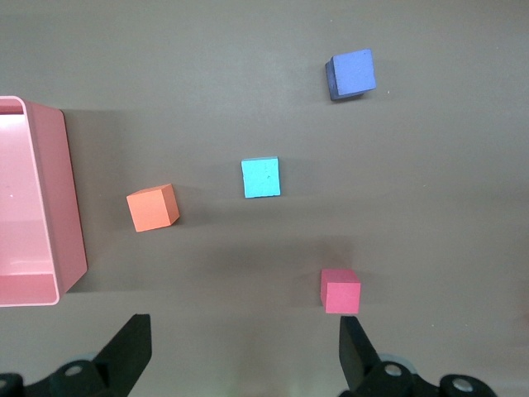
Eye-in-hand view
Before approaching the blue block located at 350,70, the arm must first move 5 inches to the right and 9 inches up.
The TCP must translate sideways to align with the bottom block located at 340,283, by 5 inches to the right.
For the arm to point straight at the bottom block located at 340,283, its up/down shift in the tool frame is 4 inches down.
